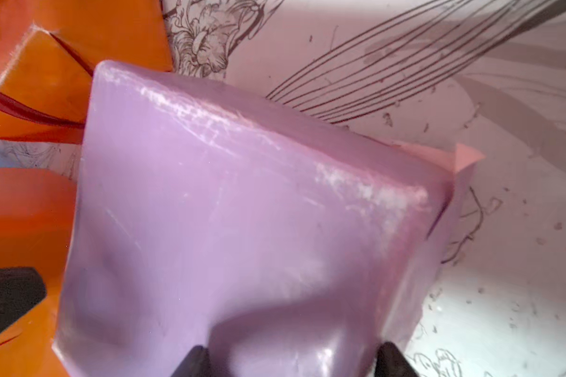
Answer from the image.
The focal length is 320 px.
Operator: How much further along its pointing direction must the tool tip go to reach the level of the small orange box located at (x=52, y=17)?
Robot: around 4.5 in
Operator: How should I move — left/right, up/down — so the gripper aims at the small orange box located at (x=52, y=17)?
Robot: left by 4.8 in / up by 3.4 in
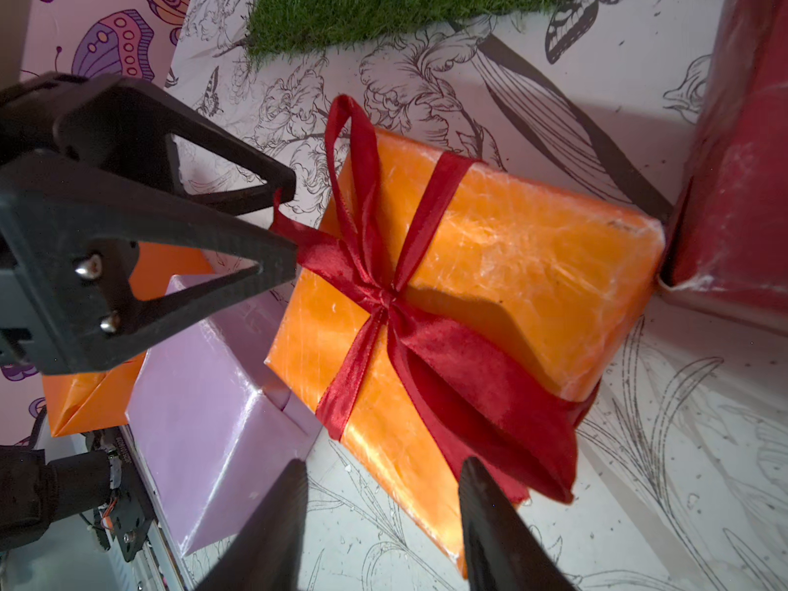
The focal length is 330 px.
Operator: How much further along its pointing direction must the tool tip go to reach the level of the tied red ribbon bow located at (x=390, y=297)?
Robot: around 2.3 in
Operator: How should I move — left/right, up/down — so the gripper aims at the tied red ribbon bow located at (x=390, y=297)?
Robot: right by 0.1 in / up by 1.0 in
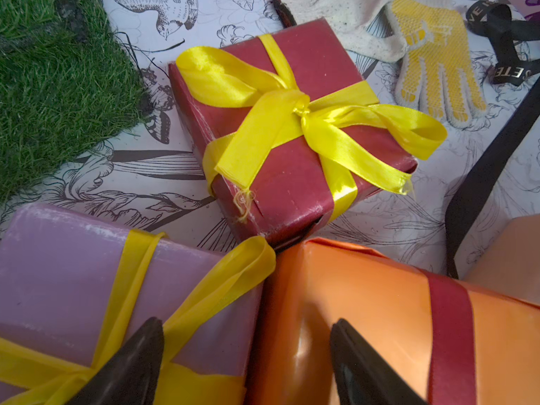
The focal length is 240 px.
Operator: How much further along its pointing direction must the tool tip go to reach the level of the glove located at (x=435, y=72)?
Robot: around 10.7 in
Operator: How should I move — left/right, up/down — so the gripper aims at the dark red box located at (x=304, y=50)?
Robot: right by 1.7 in / up by 4.0 in
